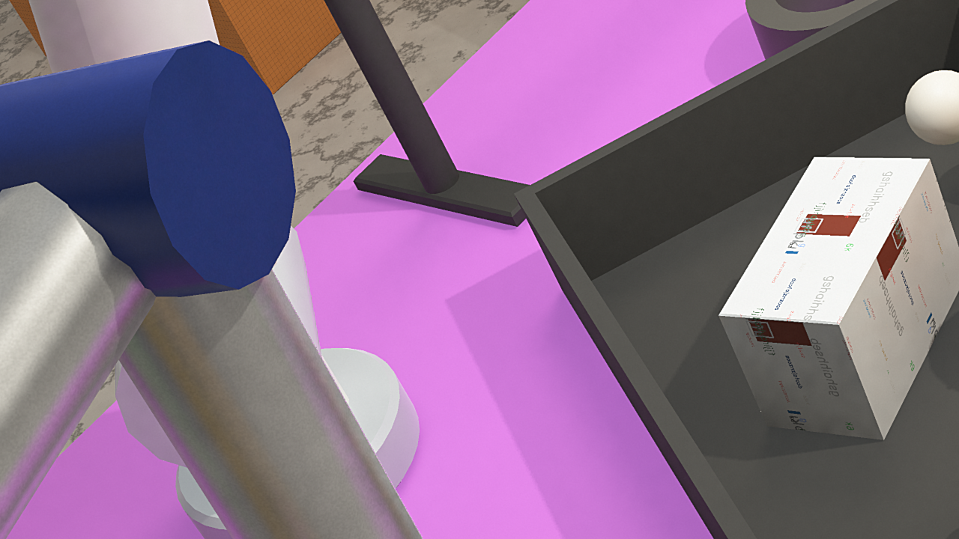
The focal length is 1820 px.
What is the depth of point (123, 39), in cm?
83.7
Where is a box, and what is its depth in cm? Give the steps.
Location: (846, 296)
Edge pixels: (776, 426), (910, 158)
Apparent span = √((910 - 776)² + (426 - 158)²) = 300 px
True span ≈ 14.9 cm
Distance from the camera = focal length × true span / apparent span = 1820 × 14.9 / 300 = 90.4 cm
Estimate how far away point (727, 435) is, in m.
0.92
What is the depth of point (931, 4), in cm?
103.7
